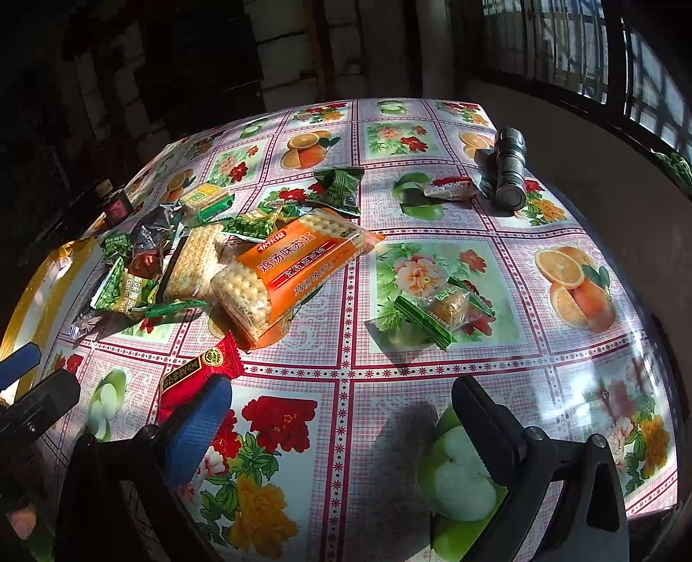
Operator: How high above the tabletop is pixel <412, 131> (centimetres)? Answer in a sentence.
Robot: Measured up from the tabletop, pixel <412, 131> is at 3.4 centimeters.
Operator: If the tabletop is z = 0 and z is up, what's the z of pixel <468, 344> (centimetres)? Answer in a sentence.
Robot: Pixel <468, 344> is 0.0 centimeters above the tabletop.
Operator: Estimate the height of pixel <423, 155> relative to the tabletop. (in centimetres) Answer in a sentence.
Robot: Measured up from the tabletop, pixel <423, 155> is at 1.9 centimeters.
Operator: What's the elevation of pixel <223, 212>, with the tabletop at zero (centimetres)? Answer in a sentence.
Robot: Pixel <223, 212> is 0.0 centimeters above the tabletop.
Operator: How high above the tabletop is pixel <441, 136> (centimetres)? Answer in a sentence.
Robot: Pixel <441, 136> is 2.8 centimeters above the tabletop.
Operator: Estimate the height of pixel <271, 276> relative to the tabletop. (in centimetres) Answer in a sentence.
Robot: Measured up from the tabletop, pixel <271, 276> is at 2.1 centimeters.
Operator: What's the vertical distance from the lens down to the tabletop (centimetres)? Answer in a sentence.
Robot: The lens's height over the tabletop is 13.5 centimeters.
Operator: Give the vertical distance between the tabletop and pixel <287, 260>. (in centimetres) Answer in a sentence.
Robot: Relative to the tabletop, the height of pixel <287, 260> is 2.1 centimeters.
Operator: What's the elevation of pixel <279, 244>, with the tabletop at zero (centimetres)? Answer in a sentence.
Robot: Relative to the tabletop, the height of pixel <279, 244> is 2.1 centimeters.
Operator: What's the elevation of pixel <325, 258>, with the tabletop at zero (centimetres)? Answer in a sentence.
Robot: Measured up from the tabletop, pixel <325, 258> is at 1.8 centimeters.
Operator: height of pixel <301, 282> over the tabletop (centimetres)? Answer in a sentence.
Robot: Measured up from the tabletop, pixel <301, 282> is at 1.6 centimeters.
